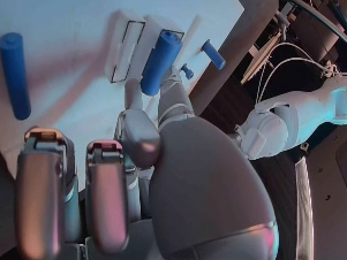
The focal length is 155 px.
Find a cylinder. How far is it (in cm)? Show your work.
Position in the image: (159, 61)
Opposite edges: (149, 57), (170, 67)
Size in the image = √((170 - 149)² + (67 - 57)²) = 23 px
True size ≈ 2.3 cm
Distance = focal length × true size / size in the image = 155 × 2.3 / 23 = 15.5 cm
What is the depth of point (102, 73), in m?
0.142
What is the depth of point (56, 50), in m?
0.090
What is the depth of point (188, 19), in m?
0.173
